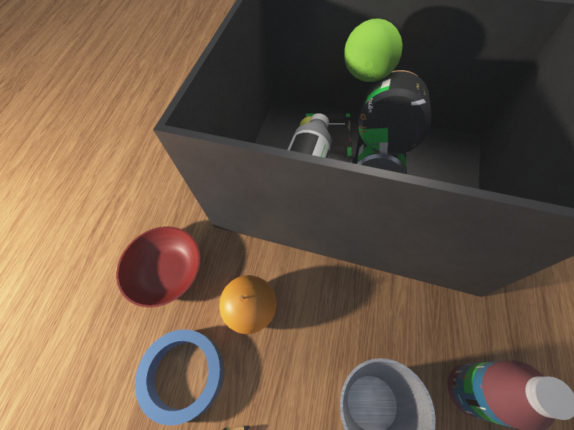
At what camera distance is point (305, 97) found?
0.58 metres

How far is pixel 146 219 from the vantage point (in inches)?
19.88

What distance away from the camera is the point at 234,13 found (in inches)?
15.02

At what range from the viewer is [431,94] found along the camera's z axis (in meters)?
0.50

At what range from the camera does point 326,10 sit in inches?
17.22

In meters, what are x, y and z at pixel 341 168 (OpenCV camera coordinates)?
(0.047, -0.040, 0.264)

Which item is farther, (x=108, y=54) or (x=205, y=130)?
(x=108, y=54)

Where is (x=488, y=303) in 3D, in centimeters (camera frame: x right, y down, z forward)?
(27.3, 12.0, 41.6)

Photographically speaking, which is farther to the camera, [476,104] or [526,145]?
[476,104]

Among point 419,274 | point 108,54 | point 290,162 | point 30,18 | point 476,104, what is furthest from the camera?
point 30,18

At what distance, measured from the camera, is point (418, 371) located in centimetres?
38.4

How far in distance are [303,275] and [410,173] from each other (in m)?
0.25

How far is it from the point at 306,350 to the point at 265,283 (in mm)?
104

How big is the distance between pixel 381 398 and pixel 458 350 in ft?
0.39

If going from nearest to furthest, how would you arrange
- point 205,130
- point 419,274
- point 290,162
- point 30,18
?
point 290,162 → point 205,130 → point 419,274 → point 30,18

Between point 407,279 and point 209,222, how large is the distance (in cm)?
31.3

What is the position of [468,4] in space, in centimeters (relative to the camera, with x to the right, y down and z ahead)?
(22.5, -26.1, 38.2)

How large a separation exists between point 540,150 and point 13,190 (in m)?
0.80

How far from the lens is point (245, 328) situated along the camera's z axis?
0.37 m

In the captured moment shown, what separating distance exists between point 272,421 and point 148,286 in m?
0.25

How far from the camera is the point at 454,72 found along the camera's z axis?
0.46 meters

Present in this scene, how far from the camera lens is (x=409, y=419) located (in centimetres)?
33.1
